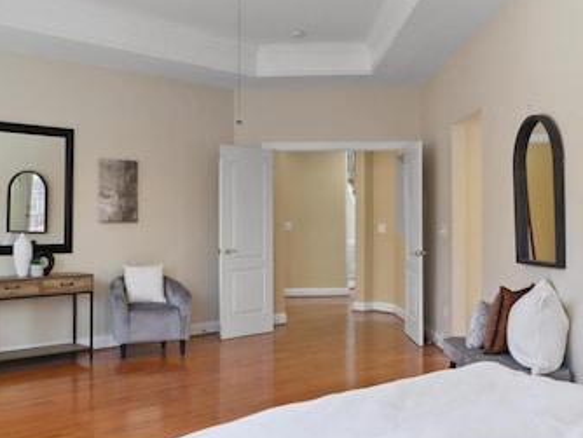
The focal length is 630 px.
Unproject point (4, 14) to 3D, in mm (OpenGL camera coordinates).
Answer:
(-2219, 1579, -4677)

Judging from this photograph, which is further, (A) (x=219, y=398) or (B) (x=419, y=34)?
(B) (x=419, y=34)

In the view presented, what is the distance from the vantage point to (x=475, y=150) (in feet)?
20.4

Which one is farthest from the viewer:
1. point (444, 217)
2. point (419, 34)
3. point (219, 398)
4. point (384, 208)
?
point (384, 208)

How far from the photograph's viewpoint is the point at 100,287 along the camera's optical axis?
19.5ft

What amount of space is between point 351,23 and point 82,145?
275 cm

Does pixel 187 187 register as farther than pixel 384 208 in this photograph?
No

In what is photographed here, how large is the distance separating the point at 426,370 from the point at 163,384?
223 cm

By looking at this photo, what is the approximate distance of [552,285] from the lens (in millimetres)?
3950

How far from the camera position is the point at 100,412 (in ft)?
12.8

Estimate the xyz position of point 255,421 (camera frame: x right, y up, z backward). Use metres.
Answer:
(-0.10, -0.53, -1.64)

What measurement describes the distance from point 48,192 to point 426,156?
3966 millimetres

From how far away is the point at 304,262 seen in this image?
34.2 feet

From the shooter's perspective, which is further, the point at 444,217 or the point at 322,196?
the point at 322,196

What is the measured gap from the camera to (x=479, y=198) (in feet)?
20.5

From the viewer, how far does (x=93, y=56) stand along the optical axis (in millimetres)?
5615

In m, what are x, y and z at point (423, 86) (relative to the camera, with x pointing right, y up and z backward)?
(1.43, 1.46, -7.20)

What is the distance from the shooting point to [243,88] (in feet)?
23.1

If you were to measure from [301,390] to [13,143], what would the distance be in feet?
10.6

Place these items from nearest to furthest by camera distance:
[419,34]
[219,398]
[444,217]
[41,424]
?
[41,424] < [219,398] < [419,34] < [444,217]

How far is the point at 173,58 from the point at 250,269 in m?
2.40

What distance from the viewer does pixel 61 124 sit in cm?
569

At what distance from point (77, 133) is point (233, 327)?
258cm
